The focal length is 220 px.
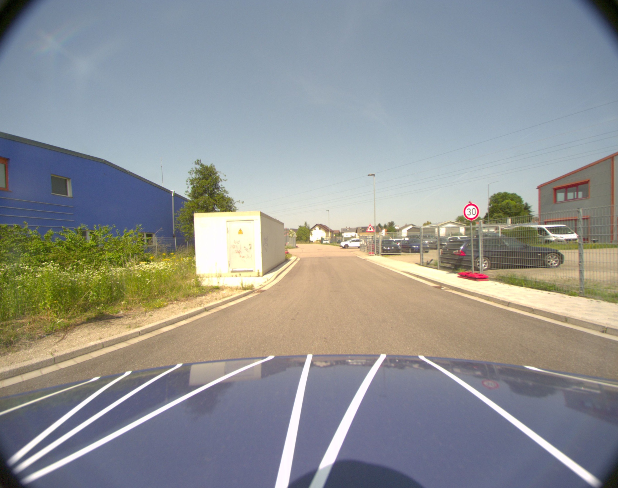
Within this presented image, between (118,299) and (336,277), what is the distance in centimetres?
776

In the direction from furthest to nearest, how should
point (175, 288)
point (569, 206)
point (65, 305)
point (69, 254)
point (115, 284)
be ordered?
point (569, 206)
point (69, 254)
point (175, 288)
point (115, 284)
point (65, 305)

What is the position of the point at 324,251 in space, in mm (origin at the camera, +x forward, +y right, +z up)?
(28039, 1832, -726)

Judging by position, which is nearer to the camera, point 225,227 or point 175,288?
point 175,288

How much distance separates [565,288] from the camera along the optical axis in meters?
6.27

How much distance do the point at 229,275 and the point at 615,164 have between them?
30.5 m

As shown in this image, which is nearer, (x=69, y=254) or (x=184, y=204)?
(x=69, y=254)

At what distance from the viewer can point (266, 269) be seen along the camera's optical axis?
10429 mm

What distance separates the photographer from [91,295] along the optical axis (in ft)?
19.0

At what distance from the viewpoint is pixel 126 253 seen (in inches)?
408

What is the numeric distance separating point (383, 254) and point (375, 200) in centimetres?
498

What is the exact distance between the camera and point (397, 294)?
687 centimetres

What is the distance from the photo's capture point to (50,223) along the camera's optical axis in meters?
12.5

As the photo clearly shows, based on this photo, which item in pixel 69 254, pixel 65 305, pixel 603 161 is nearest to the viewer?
pixel 65 305

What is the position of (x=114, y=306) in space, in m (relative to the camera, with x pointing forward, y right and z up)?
(5.54, -4.99, -1.53)

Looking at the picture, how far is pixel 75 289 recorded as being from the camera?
16.9 feet

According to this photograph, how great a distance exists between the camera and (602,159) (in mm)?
18289

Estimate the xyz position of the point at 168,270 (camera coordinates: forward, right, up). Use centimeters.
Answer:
(776, -505, -85)

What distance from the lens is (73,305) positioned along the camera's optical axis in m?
4.90

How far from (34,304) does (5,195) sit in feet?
38.7

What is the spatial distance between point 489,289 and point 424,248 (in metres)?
4.96

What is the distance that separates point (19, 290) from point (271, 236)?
27.2 ft
